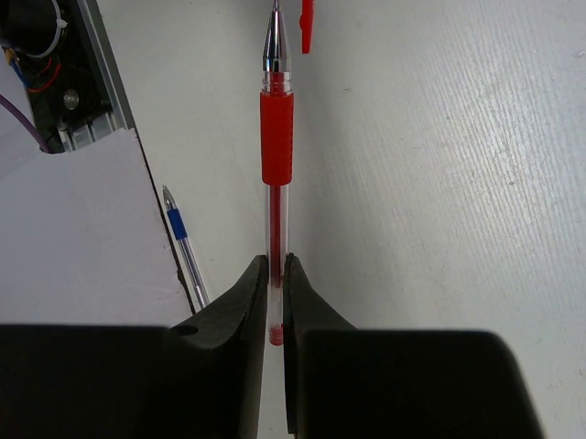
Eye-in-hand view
Of point (x=317, y=34) and point (x=563, y=178), the more distant from the viewpoint is point (x=317, y=34).
Of point (x=204, y=146) and point (x=426, y=342), the more distant from the viewpoint is point (x=204, y=146).
Of point (x=164, y=206) and point (x=54, y=295), the more distant from the viewpoint is point (x=54, y=295).
The Euclidean distance from point (x=396, y=95) to point (x=204, y=146) measures 171 millimetres.
From where the picture was taken, point (x=396, y=95) is about 270 millimetres away.
